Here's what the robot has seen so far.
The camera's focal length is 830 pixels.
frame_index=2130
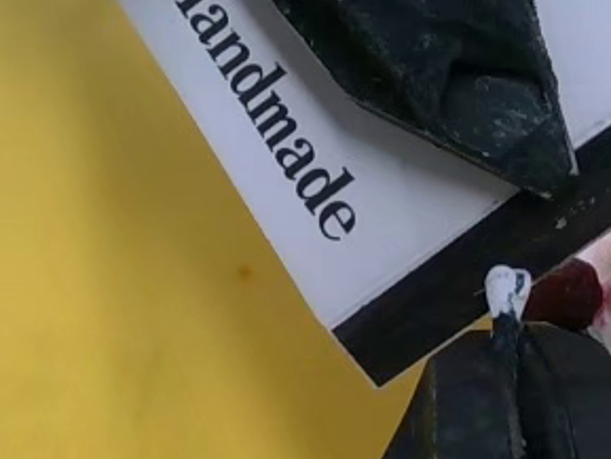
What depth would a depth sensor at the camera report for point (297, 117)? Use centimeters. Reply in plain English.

The depth of point (297, 117) is 11.7 cm.

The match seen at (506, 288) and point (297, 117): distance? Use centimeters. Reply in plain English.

The distance from the match seen at (506, 288) to point (297, 117) is 3.8 cm.

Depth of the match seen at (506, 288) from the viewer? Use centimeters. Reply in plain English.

The match seen at (506, 288) lies at roughly 10.2 cm from the camera.

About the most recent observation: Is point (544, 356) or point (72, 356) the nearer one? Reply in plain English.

Of point (544, 356) and point (72, 356), the camera is closer to point (544, 356).

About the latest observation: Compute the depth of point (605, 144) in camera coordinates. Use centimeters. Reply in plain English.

The depth of point (605, 144) is 10.1 cm.

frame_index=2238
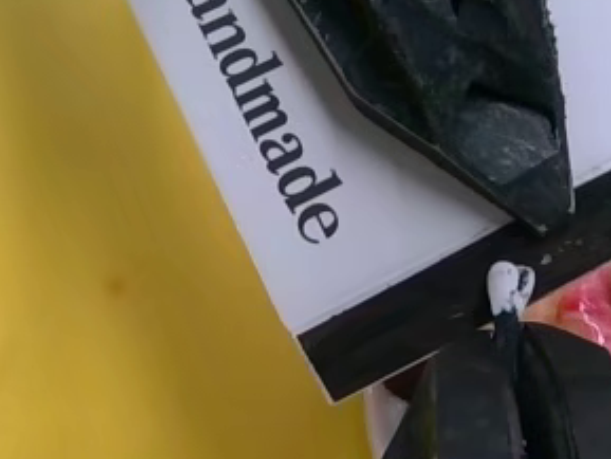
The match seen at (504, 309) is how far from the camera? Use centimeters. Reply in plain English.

The match seen at (504, 309) has a depth from the camera of 10.2 cm.

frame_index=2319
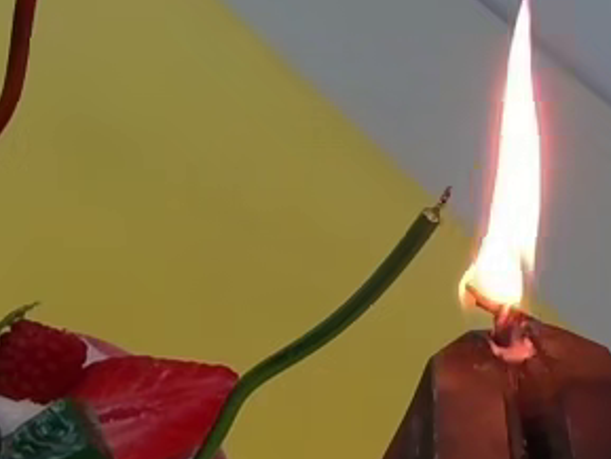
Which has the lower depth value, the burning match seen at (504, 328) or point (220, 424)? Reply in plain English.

The burning match seen at (504, 328) and point (220, 424) differ in depth, and the closer of them is the burning match seen at (504, 328).

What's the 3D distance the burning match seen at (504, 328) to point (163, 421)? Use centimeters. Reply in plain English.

Measured point to point, the burning match seen at (504, 328) and point (163, 421) are 10.3 cm apart.

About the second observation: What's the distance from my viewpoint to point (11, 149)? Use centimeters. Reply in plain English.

Point (11, 149) appears at a camera distance of 20.7 cm.

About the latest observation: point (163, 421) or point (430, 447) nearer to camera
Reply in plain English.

Of point (163, 421) and point (430, 447), nearest the camera position is point (430, 447).

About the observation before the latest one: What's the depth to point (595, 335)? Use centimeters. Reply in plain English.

The distance between the camera and point (595, 335) comes out to 16.9 cm.

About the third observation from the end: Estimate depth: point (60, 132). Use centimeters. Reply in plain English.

The range from the camera to point (60, 132) is 21.3 cm.

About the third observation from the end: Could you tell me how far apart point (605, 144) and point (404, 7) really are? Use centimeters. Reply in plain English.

The real-world distance between point (605, 144) and point (404, 7) is approximately 3.1 cm.

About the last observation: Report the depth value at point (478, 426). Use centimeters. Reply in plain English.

The distance between the lens and point (478, 426) is 7.1 cm.

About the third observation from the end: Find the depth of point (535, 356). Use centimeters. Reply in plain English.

Point (535, 356) appears at a camera distance of 8.7 cm.

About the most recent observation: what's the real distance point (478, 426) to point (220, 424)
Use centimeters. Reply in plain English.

Point (220, 424) lies at a distance from point (478, 426) of about 11.9 cm.

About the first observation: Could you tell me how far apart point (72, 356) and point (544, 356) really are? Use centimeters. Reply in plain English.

The 3D distance between point (72, 356) and point (544, 356) comes to 12.3 cm.

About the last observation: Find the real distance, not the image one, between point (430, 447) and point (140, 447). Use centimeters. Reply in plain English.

The distance separating point (430, 447) and point (140, 447) is roughly 11.2 cm.

